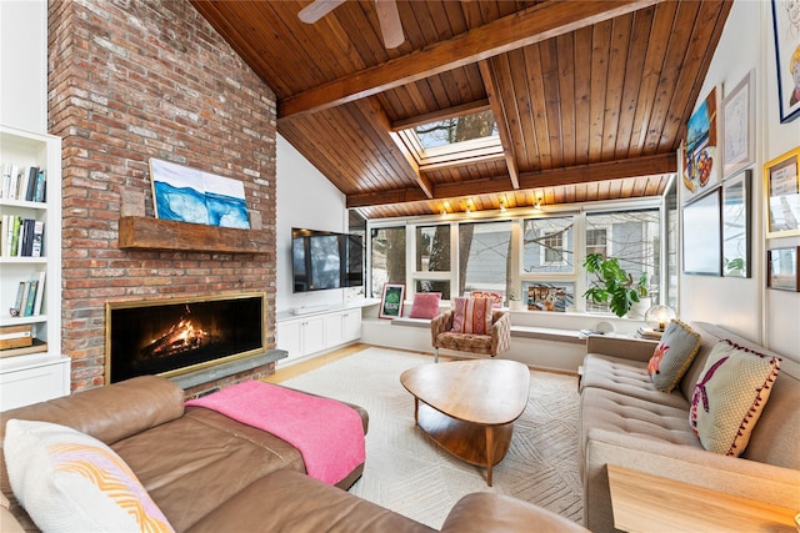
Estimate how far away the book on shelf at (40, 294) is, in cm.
229.2
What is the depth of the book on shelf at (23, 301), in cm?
226.2
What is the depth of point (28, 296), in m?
2.27
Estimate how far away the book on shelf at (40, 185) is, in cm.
231.4
